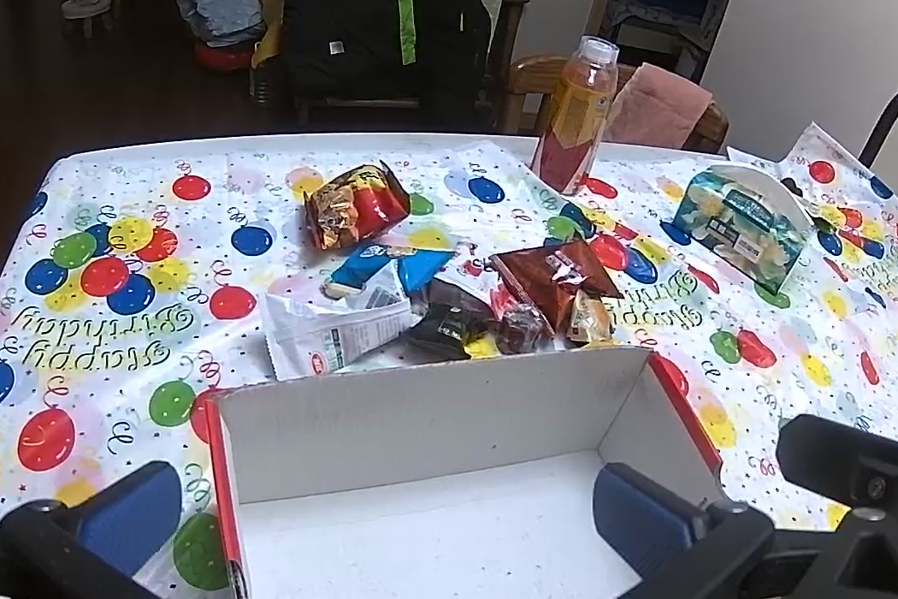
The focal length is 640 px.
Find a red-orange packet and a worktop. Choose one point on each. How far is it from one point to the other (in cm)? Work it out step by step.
Red-orange packet: pixel (356, 205), depth ≈ 56.5 cm
Worktop: pixel (876, 353), depth ≈ 59.9 cm
Difference in the image plane ≈ 62.6 cm
Depth difference = 59.9 - 56.5 = 3.4 cm
Distance = sqrt(difference in the image plane^2 + depth difference^2) = sqrt(62.6^2 + 3.4^2) = 62.7 cm
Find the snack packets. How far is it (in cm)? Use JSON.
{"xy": [453, 323], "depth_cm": 49.6}
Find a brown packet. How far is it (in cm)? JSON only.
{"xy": [555, 269], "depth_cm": 53.7}
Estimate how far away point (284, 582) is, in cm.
35.4
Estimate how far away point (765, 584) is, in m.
0.079
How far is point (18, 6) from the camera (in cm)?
311.3
